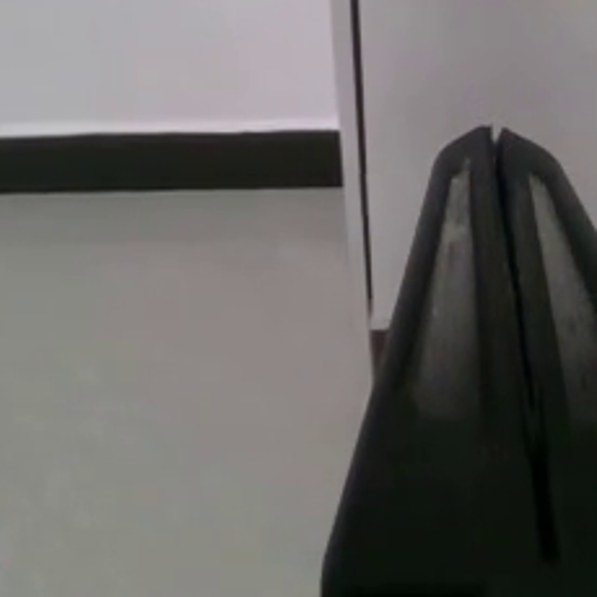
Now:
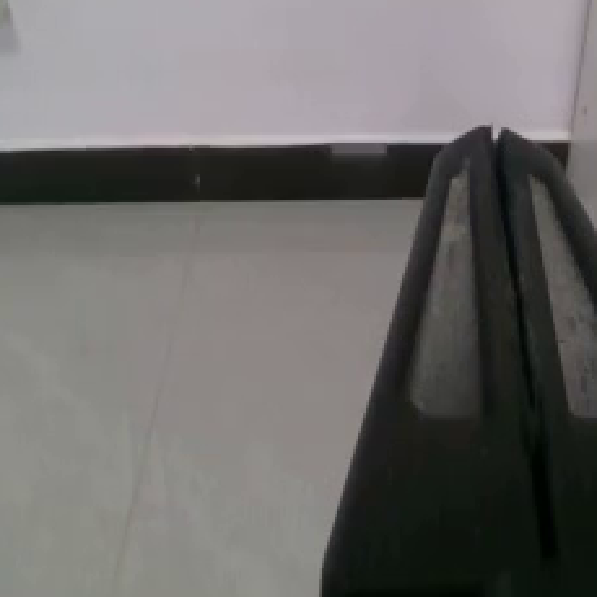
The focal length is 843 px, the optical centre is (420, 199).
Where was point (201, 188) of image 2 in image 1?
out of view
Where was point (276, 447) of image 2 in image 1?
out of view
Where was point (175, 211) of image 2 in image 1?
out of view
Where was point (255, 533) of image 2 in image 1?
out of view
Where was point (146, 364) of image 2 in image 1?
out of view
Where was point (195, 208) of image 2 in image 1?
out of view
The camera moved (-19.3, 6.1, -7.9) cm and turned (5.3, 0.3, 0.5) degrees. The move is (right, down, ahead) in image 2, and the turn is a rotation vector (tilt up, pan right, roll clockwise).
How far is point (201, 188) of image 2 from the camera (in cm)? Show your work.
In image 1: out of view, so can't triangulate
Depth by eye ~ 75.2 cm
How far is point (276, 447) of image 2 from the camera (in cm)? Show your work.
In image 1: out of view, so can't triangulate
Depth by eye ~ 60.7 cm
